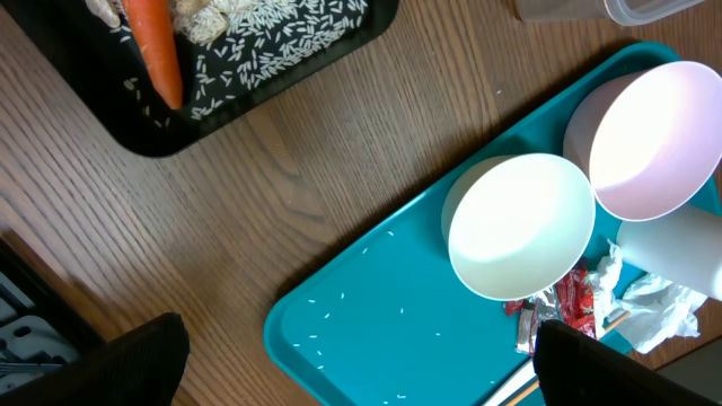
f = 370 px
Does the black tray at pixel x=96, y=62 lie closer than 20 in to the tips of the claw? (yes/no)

Yes.

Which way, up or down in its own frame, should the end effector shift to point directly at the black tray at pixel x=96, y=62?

up

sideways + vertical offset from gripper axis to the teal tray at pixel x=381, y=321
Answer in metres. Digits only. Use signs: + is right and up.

0.018, -0.170

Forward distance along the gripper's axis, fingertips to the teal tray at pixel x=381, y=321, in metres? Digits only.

0.180

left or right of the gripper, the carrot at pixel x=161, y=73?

left

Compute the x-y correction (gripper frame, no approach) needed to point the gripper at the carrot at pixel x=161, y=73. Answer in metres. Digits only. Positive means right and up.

-0.119, 0.046

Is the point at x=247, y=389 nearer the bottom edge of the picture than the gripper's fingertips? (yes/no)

Yes.

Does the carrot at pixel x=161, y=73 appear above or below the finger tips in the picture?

Above.

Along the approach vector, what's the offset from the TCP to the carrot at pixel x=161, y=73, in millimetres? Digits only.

158

